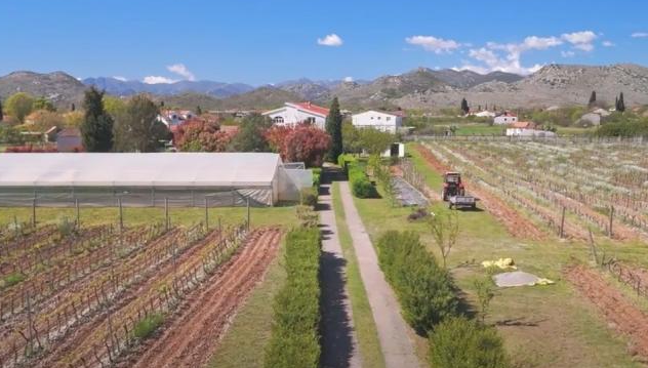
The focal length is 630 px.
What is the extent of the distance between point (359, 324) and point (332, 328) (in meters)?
0.73

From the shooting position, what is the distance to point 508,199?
3624cm

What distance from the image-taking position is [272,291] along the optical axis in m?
19.0

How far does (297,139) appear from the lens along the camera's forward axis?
4941 centimetres

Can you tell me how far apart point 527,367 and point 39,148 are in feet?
212

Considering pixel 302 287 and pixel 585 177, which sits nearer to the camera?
pixel 302 287

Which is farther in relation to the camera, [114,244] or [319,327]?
[114,244]

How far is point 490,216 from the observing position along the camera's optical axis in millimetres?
31657

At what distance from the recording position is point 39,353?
13808mm

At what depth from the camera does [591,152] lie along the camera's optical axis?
221 feet

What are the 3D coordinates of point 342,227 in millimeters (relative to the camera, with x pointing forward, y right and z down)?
(30126, 906, 2053)

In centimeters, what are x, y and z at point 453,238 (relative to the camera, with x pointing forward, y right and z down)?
(2191, 450, 188)

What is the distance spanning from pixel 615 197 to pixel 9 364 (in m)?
33.3

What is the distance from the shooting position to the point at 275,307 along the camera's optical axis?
14.2 meters

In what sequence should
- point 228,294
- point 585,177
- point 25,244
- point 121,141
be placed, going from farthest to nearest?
point 121,141
point 585,177
point 25,244
point 228,294

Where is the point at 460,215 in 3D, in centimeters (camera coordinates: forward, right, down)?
(3198, 693, 161)

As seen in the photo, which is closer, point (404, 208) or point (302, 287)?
point (302, 287)

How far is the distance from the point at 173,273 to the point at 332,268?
17.8 ft

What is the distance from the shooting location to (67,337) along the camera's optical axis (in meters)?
14.8

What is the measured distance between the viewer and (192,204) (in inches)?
1387

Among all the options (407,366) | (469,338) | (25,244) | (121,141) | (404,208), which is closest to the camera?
(469,338)

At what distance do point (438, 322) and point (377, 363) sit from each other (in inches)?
72.8

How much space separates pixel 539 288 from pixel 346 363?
27.9 feet
